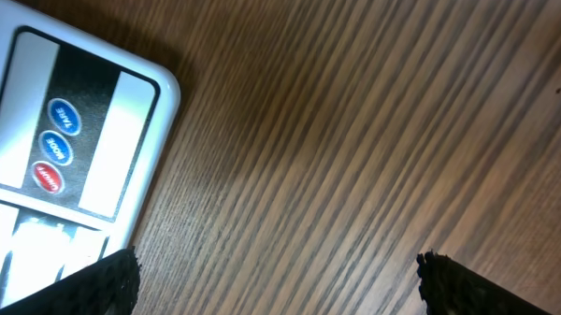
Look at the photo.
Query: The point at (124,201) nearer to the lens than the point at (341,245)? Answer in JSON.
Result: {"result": true}
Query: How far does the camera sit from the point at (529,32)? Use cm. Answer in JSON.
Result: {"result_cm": 13.9}
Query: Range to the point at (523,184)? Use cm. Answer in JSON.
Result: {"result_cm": 15.6}
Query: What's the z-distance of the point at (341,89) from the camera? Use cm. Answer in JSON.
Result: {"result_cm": 14.4}
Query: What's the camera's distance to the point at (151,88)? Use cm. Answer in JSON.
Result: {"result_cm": 12.7}
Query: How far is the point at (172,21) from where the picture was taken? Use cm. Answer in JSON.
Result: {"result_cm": 13.6}
